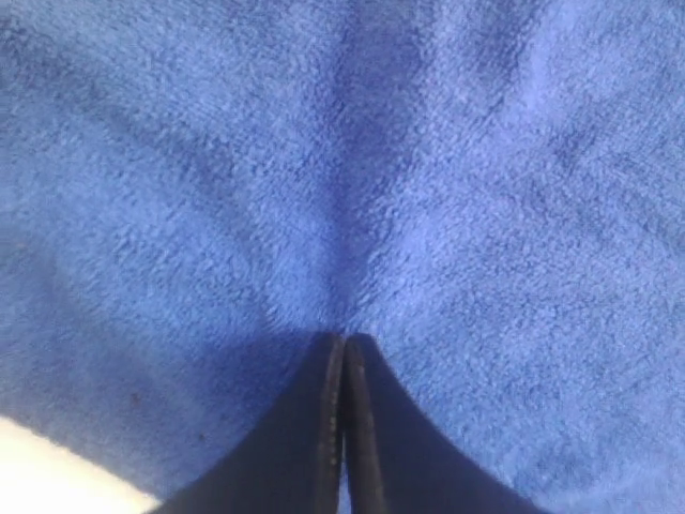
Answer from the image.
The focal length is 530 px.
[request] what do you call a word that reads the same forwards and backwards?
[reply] a palindrome
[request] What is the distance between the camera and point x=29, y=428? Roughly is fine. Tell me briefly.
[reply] Point x=29, y=428 sits about 0.11 m away.
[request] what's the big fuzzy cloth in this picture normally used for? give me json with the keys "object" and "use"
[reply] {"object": "towel", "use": "drying things off"}
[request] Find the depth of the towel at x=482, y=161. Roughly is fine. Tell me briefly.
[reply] It's 0.11 m away.
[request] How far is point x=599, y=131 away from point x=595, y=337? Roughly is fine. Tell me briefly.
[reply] Best guess: 0.05 m.
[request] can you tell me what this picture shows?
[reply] a close-up of a rumpled blue towel on a pale surface, with the dark tips of a gripper at the bottom edge.
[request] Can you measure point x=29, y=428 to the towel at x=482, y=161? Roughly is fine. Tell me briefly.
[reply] Approximately 0.11 m.
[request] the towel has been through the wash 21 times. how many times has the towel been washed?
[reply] it's been washed 21 times.
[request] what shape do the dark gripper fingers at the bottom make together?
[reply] roughly a triangle pointing up
